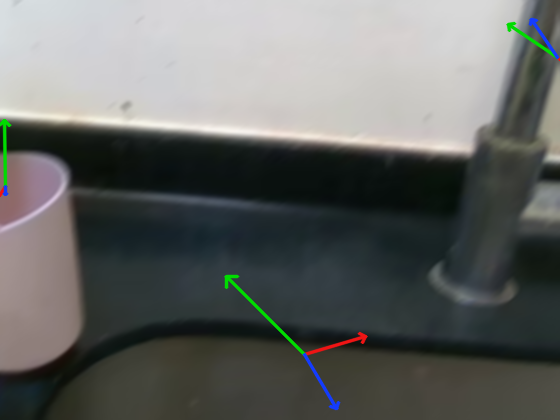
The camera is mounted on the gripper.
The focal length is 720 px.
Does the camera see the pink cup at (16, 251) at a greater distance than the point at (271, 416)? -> no
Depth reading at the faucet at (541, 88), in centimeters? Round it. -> 38
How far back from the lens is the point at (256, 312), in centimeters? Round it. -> 39
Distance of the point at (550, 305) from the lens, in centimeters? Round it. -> 43
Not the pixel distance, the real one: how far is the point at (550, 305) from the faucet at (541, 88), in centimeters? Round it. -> 13
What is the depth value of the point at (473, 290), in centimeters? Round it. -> 42
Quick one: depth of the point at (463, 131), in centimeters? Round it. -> 50
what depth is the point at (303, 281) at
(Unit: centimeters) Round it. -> 42
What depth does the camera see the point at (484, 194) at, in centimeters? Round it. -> 40
